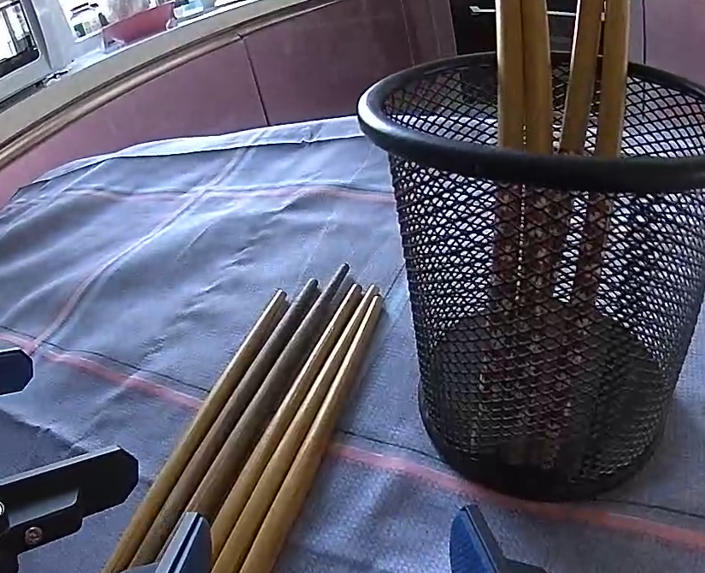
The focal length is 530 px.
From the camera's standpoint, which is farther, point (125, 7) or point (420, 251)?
point (125, 7)

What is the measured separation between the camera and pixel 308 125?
1.231 ft

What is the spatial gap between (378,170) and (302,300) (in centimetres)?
11.7

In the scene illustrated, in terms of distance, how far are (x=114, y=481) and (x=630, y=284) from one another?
0.135 m

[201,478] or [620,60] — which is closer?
[620,60]

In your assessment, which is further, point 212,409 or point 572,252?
point 212,409

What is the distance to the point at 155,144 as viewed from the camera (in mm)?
437

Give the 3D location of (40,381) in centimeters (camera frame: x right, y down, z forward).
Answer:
(-14.5, 3.8, 21.0)

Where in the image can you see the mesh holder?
(559, 280)

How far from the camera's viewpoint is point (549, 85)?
0.128m

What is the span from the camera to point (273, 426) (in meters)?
0.163

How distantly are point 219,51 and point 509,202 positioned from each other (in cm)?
107.0

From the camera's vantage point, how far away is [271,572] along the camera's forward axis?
0.125 metres

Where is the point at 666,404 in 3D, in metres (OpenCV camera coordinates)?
(0.086, 0.028, 0.122)

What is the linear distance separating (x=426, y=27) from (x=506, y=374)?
2372 millimetres

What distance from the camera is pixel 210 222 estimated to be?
0.292m

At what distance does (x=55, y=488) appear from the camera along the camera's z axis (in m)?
0.110

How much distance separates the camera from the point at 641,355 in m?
0.099
